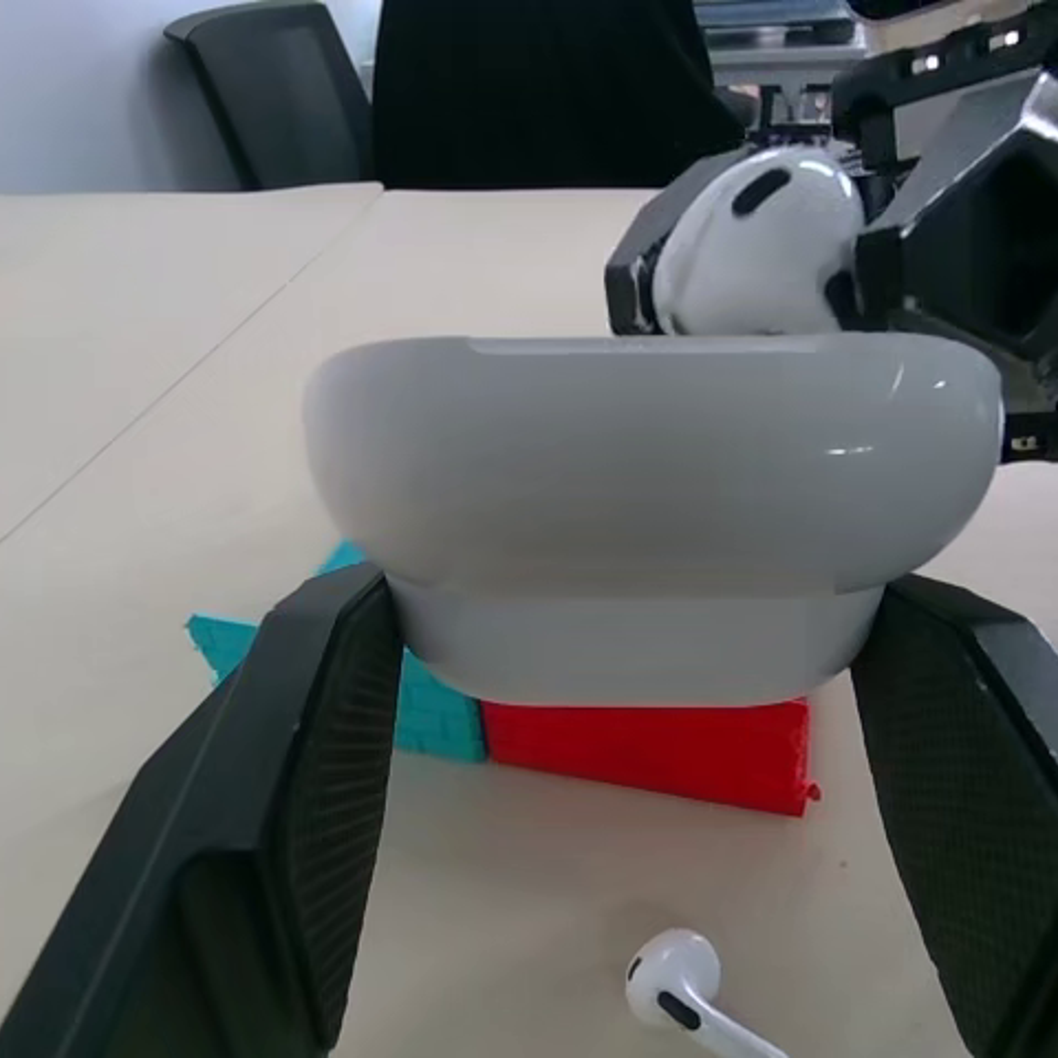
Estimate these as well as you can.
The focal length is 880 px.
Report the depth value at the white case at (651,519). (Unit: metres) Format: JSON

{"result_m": 0.071}

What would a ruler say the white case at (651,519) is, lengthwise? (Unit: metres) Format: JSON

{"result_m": 0.053}

